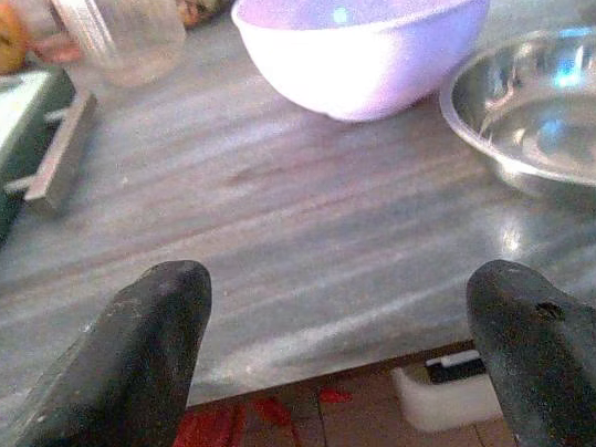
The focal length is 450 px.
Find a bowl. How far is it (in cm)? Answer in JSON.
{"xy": [357, 45], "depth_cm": 18.8}
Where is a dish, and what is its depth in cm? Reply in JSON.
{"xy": [570, 123], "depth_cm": 20.9}
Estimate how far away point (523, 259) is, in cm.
16.3
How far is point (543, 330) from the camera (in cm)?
7.2
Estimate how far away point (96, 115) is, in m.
0.324
